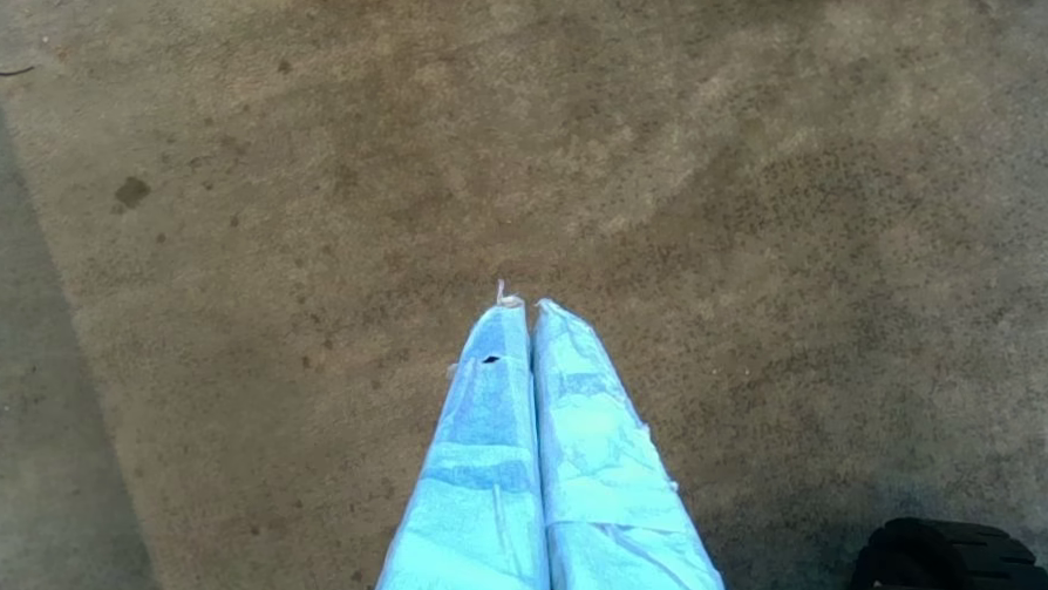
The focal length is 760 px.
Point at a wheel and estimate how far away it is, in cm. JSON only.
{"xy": [920, 555], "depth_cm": 50.0}
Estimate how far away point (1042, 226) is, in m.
0.54
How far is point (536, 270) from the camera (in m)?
0.54
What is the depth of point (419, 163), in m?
0.54
